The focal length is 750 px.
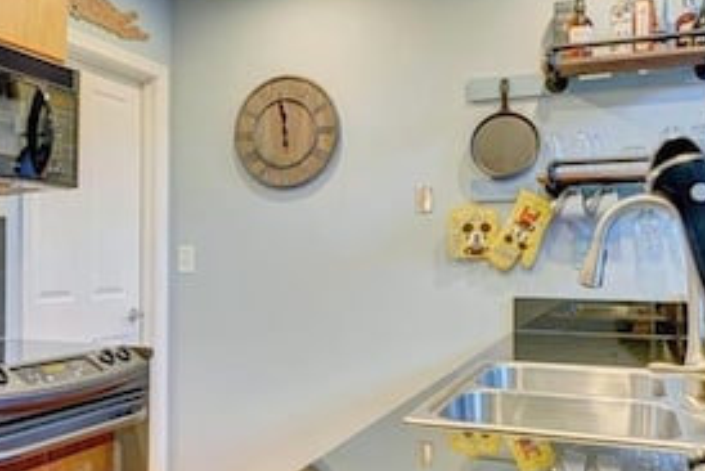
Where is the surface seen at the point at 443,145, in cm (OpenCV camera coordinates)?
(35, -36, 308)

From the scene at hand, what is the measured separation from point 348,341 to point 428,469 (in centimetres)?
211

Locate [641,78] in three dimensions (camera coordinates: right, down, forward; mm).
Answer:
(1027, -563, 2821)

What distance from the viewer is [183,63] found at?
3491 mm

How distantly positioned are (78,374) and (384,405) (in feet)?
4.81

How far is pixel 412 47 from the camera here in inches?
123

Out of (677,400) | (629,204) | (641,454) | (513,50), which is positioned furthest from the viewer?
(513,50)

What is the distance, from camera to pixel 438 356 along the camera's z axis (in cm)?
305

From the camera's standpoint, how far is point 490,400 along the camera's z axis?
1.84 metres

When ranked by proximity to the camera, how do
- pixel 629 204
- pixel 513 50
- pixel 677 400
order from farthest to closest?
pixel 513 50, pixel 677 400, pixel 629 204

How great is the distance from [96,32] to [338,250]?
1349 mm

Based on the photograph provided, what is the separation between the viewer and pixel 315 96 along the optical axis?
10.7 ft

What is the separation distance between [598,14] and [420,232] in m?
1.04

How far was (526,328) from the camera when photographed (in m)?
2.91

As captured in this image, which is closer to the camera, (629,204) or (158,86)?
(629,204)

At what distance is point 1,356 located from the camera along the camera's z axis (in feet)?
6.83

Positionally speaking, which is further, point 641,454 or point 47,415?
point 47,415

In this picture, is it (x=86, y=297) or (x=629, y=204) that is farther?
(x=86, y=297)

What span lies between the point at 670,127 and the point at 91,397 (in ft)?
7.08

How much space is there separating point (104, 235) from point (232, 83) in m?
0.90

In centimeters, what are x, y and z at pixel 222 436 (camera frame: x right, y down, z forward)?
(-61, 92, 339)

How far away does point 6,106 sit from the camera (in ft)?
6.68

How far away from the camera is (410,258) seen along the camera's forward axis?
3108 millimetres
